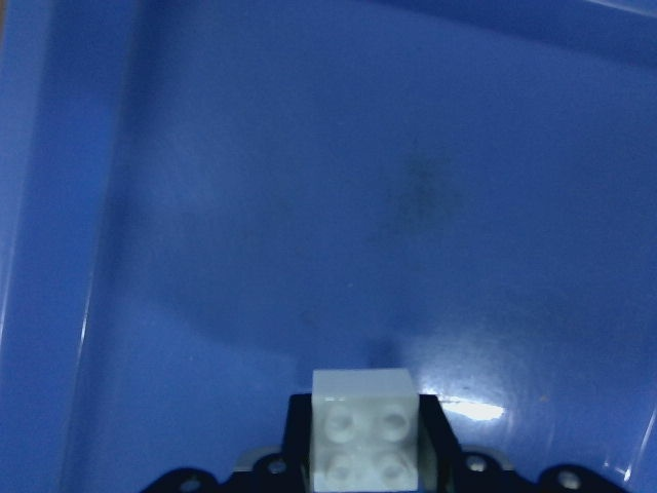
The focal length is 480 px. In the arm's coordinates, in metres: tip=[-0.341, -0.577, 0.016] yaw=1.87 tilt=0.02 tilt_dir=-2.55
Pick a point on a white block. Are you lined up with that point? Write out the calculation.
White block: pixel (363, 449)
Where the gripper would land: (368, 419)
Gap right in the image ≈ -0.003 m
Gap up in the image ≈ 0.001 m
Image right, in the arm's axes = (cos(yaw), sin(yaw)) = (cos(1.87), sin(1.87)) = (-0.295, 0.956)
Image up, in the arm's axes = (-sin(yaw), cos(yaw)) = (-0.956, -0.295)
Move = gap right · image right + gap up · image up = -0.003 · (-0.295, 0.956) + 0.001 · (-0.956, -0.295) = (0.000, -0.003) m
New position = tip + move = (-0.341, -0.577) + (0.000, -0.003) = (-0.341, -0.580) m
Distance to move = √(0.000² + (-0.003)²) = 0.003 m
Lined up (within 0.02 m)? 0.003 < 0.02, so yes
